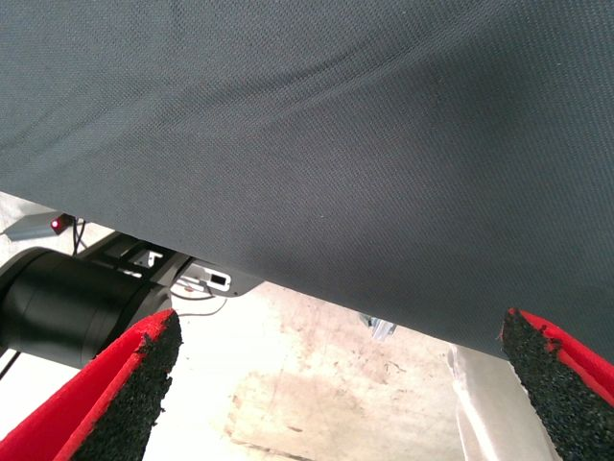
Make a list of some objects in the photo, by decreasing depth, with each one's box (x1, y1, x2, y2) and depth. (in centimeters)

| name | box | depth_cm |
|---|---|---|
| black cylinder | [0, 249, 170, 368] | 40.2 |
| dark gray fabric | [0, 0, 614, 361] | 11.5 |

